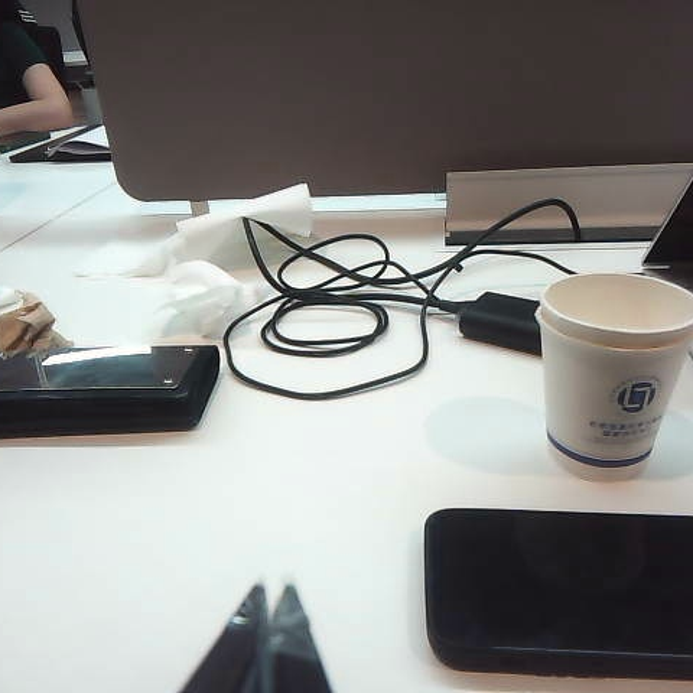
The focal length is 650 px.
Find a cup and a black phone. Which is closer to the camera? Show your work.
Cup: pixel (617, 331), depth ≈ 30.3 cm
Black phone: pixel (71, 390), depth ≈ 42.4 cm
Compare the depths: 30.3 < 42.4
Answer: cup
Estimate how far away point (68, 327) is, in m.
0.579
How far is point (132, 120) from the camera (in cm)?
81.5
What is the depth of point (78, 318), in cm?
59.3
